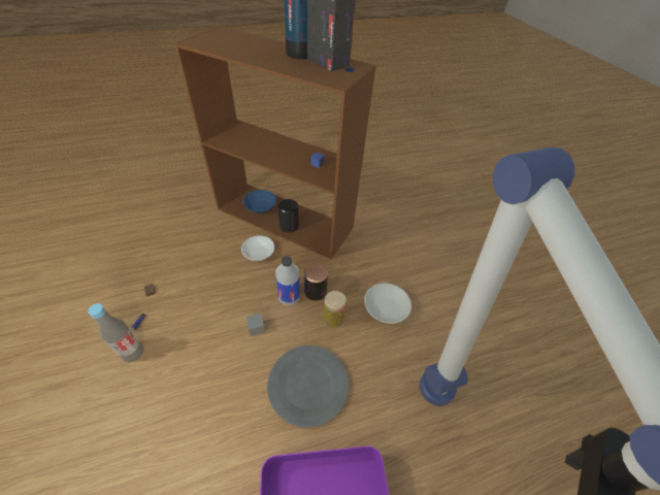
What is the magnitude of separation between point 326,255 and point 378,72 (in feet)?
5.53

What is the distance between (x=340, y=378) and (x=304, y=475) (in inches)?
9.46

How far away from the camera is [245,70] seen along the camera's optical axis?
89.50 inches

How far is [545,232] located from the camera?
1.570 feet

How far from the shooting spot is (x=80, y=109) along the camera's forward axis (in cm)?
184.4

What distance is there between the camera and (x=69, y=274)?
114.5cm

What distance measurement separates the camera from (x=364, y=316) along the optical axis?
3.597 feet

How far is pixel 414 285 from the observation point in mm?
1186

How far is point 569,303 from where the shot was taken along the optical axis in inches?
45.92

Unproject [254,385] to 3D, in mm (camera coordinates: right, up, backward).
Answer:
(-206, -373, -938)

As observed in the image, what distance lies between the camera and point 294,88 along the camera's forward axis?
2.14 metres

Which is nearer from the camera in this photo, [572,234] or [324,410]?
[572,234]

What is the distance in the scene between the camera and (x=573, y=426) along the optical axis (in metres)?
0.91

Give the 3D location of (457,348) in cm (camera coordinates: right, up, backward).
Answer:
(28.1, -22.2, -76.4)

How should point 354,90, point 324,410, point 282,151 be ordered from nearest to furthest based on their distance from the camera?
point 354,90
point 324,410
point 282,151

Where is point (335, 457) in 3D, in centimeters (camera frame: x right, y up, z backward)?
(1.4, -50.5, -83.2)

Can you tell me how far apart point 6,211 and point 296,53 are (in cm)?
127.9

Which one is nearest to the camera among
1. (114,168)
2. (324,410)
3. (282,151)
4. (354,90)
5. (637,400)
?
(637,400)

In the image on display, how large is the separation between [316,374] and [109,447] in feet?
1.71

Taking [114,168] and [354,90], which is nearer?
[354,90]

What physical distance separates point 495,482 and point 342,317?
540 millimetres

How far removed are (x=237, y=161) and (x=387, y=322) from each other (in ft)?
2.77

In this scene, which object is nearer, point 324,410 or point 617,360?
point 617,360
